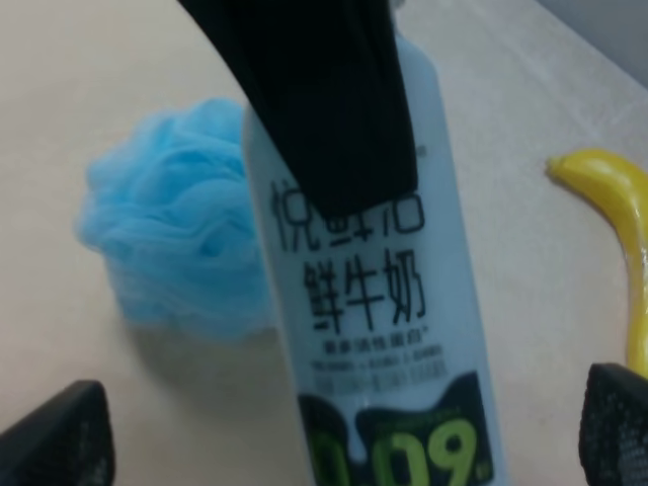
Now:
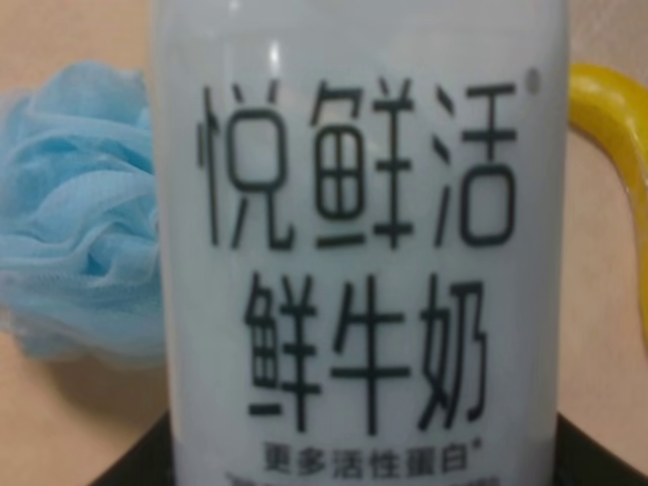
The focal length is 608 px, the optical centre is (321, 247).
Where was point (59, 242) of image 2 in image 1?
[186, 228]
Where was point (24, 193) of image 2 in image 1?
[165, 189]
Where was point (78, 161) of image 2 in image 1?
[208, 170]
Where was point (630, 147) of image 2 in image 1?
[631, 220]
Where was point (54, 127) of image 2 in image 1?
[193, 142]
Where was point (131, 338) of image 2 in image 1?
[222, 311]
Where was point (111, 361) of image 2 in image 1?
[194, 333]
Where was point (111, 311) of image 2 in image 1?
[213, 287]
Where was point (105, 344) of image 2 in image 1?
[202, 313]
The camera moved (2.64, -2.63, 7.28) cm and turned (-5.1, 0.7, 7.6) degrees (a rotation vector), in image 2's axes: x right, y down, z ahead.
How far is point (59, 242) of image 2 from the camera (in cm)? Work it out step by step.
Match in image 1: (186, 228)
Lens distortion: small
With the camera's turn undone = (186, 228) rotated by (5.1, -0.7, -7.6) degrees = (172, 192)
Disparity in x = 172 - 59 = 113 px
Pixels from centre = 172 - 321 = -149 px
Depth = (focal length · move right - pixels from centre · move ahead) / disparity = (608 · 2.64 - (-149) · 7.28) / 113 = (1605.12 - (-1084.72)) / 113 = 2689.84 / 113 = 23.8 cm
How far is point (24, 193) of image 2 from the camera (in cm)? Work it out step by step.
Match in image 1: (165, 189)
Lens distortion: small
With the camera's turn undone = (165, 189) rotated by (5.1, -0.7, -7.6) degrees = (145, 156)
Disparity in x = 145 - 24 = 121 px
Pixels from centre = 145 - 321 = -176 px
Depth = (focal length · move right - pixels from centre · move ahead) / disparity = (608 · 2.64 - (-176) · 7.28) / 121 = (1605.12 - (-1281.28)) / 121 = 2886.4 / 121 = 23.9 cm
